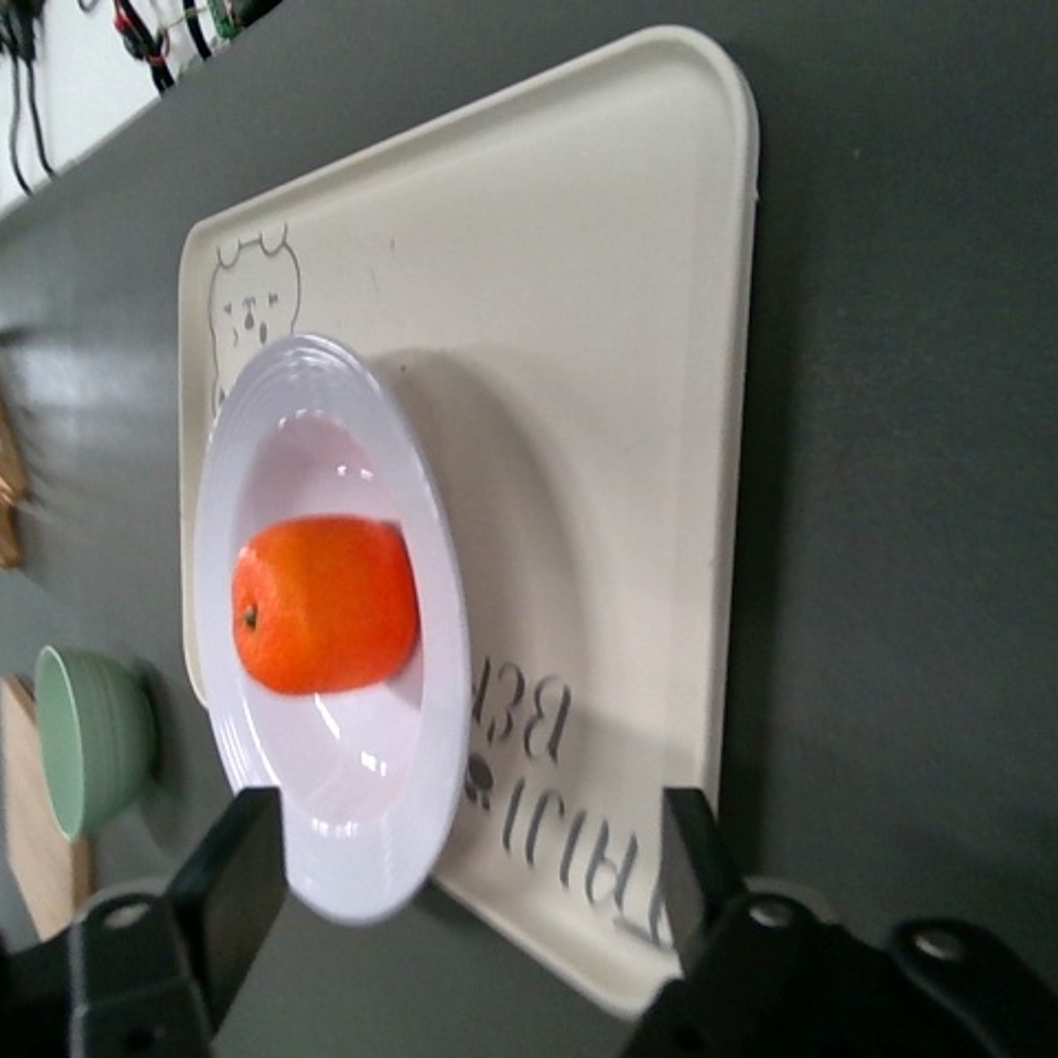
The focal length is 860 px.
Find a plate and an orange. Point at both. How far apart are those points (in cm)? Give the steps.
Plate: at (375, 860), depth ≈ 30.4 cm
Orange: at (325, 607), depth ≈ 29.0 cm
Gap in the image plane ≈ 9.3 cm
Depth gap = 30.4 − 29.0 = 1.4 cm
Distance = √(gap in the image plane² + depth gap²) = √(9.3² + 1.4²) = 9.4 cm
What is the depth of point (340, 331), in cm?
36.7
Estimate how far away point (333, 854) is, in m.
0.330
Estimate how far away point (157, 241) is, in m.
0.552
